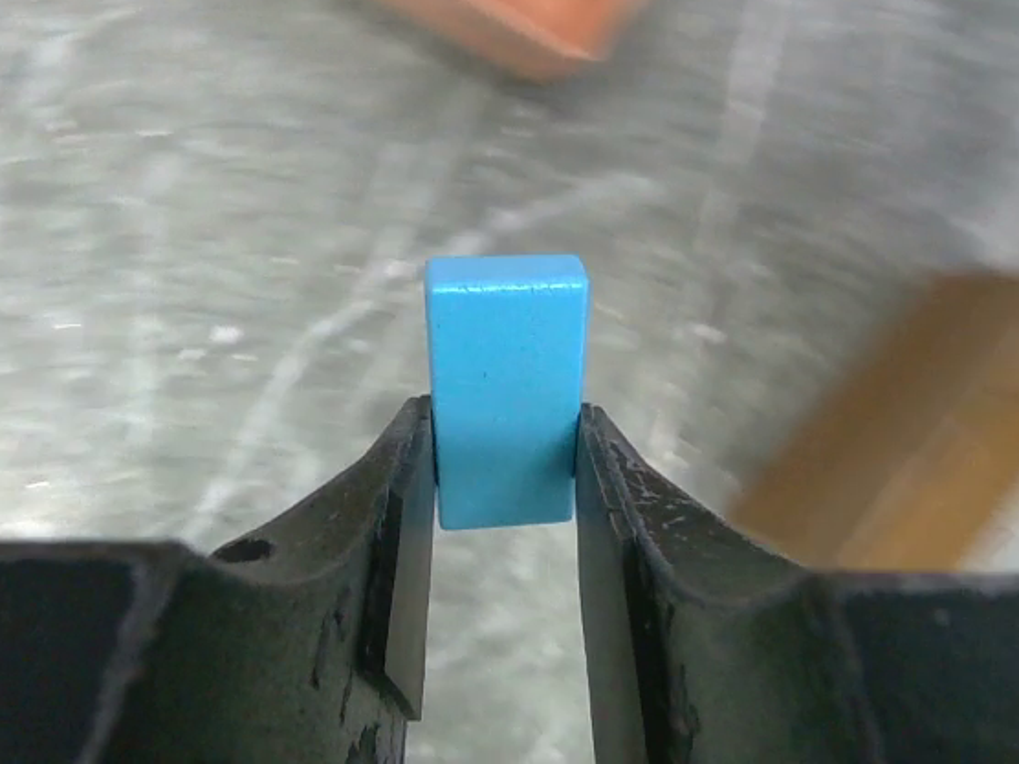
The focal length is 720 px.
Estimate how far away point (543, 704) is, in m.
0.321
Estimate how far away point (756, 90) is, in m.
0.331
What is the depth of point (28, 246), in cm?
22.8
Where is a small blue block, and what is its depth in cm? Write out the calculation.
Pixel: (506, 316)
Opposite edges: (432, 394), (582, 390)
Apparent span = sqrt((582 - 432)**2 + (394 - 390)**2) = 150 px
Physical span ~ 2.8 cm
Depth = focal length * physical span / apparent span = 720 * 2.8 / 150 = 13.4 cm
